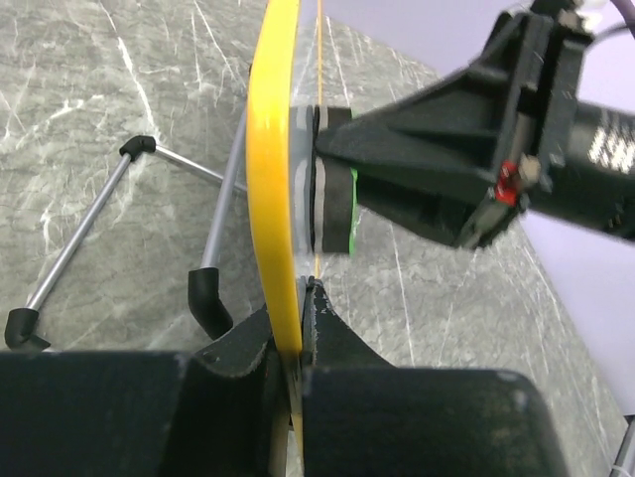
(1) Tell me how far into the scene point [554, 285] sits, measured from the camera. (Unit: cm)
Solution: Looks like 66.2cm.
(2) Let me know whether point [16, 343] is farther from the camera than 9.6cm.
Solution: yes
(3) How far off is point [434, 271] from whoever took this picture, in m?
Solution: Looks like 0.437m.
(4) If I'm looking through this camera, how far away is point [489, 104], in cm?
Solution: 17.6cm or so.
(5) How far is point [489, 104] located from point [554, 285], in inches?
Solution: Just about 23.8in.
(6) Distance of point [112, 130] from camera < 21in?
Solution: yes
